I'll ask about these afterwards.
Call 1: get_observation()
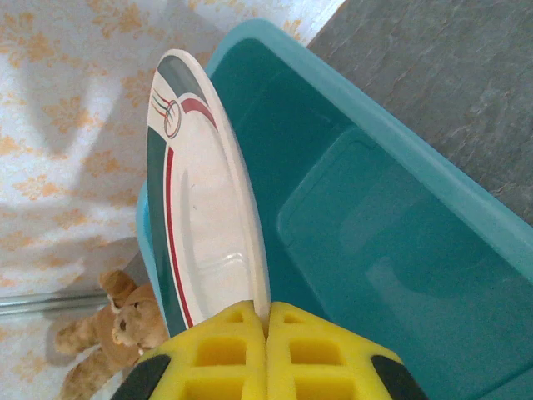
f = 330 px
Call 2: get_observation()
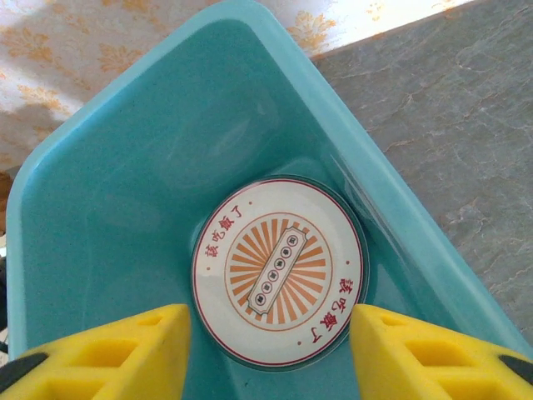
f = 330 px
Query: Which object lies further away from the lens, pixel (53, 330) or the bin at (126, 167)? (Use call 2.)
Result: bin at (126, 167)
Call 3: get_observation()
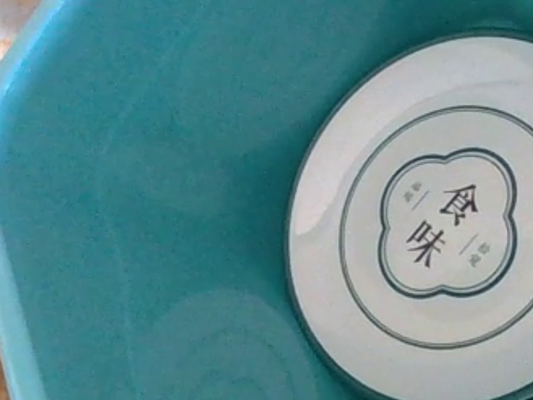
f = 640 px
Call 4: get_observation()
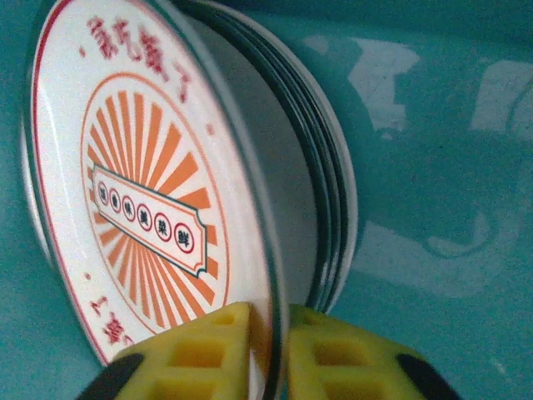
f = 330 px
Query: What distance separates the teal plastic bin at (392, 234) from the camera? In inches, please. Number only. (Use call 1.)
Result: 13.0
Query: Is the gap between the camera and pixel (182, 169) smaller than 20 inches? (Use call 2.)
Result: yes
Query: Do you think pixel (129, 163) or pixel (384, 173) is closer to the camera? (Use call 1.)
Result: pixel (384, 173)
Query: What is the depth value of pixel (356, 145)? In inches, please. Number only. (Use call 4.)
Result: 5.5
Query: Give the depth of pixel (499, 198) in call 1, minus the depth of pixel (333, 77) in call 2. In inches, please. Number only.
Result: -4.0
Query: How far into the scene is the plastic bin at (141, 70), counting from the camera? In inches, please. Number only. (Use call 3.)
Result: 11.2
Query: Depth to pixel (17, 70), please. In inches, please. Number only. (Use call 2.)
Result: 15.3
